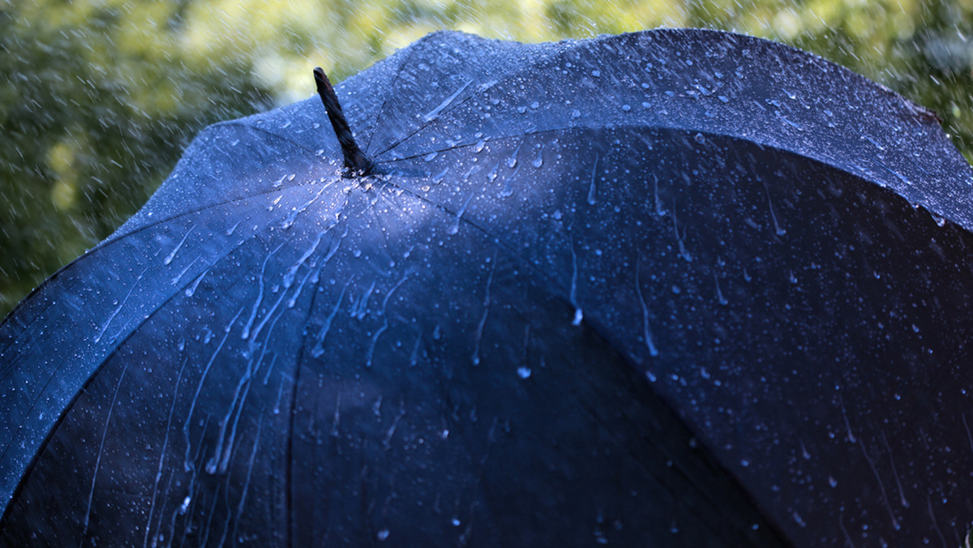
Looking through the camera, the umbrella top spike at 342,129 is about 69.6 centimetres away.
